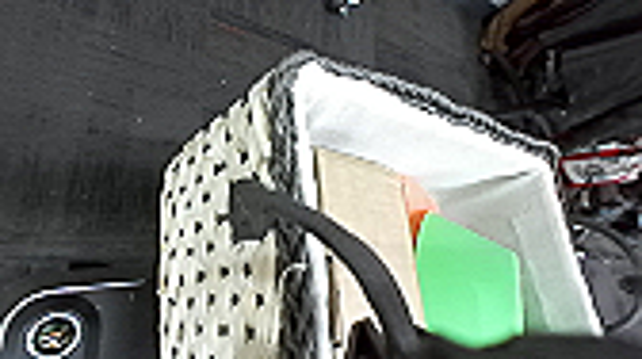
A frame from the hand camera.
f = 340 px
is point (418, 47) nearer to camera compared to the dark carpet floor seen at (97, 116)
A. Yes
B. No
B
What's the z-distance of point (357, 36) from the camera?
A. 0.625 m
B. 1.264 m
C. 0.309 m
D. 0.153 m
B
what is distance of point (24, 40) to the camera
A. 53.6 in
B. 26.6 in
B
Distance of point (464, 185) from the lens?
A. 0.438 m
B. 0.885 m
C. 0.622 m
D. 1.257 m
A
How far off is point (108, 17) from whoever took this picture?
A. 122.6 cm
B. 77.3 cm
B
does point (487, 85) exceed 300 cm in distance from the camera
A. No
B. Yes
A
